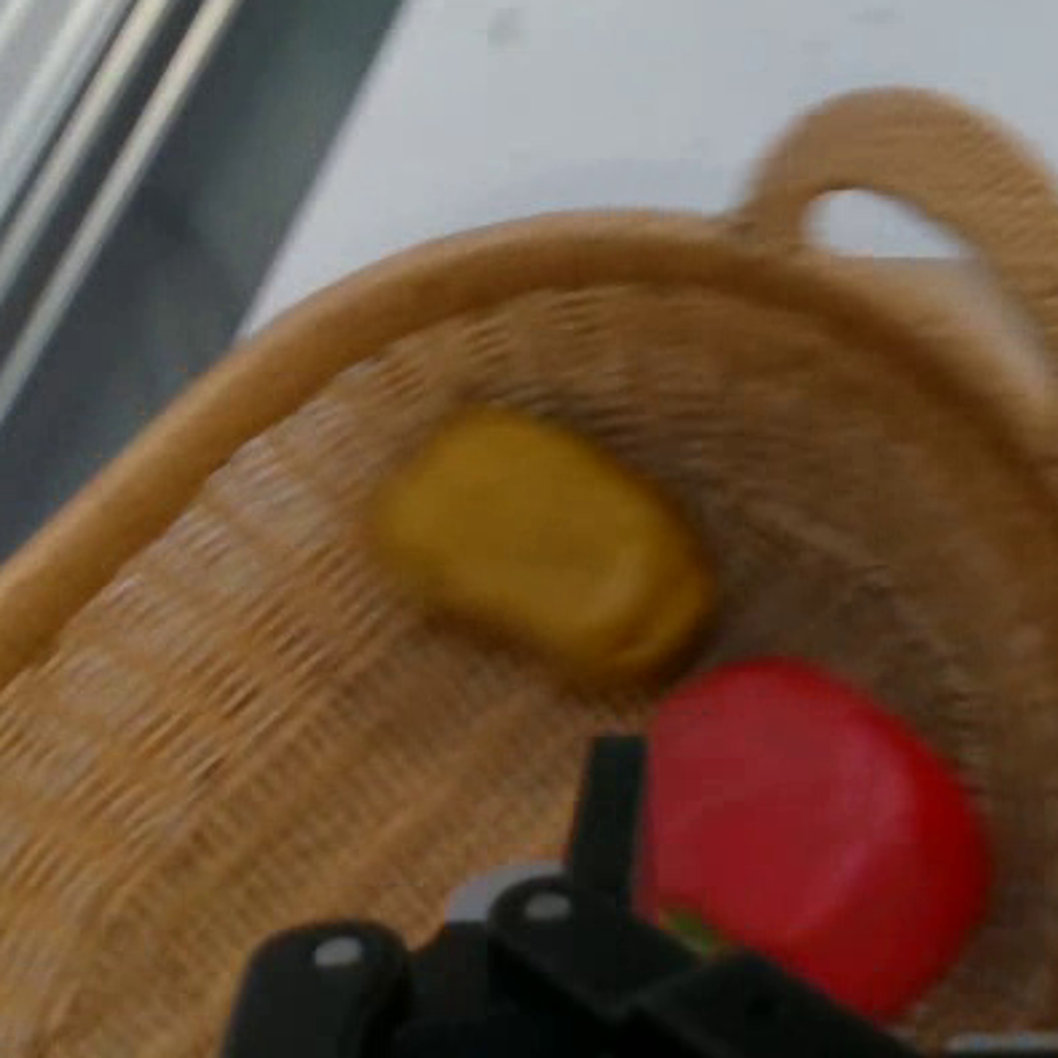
**Confirm or deny: the pepper @ [515, 526] is wider than 81 mm. Answer yes or no.**
no

**What is the distance between the camera and the pepper @ [515, 526] (millimetres)?**
Looks like 385 mm.

**How long is the pepper @ [515, 526] please (millimetres)?**
Maybe 85 mm.

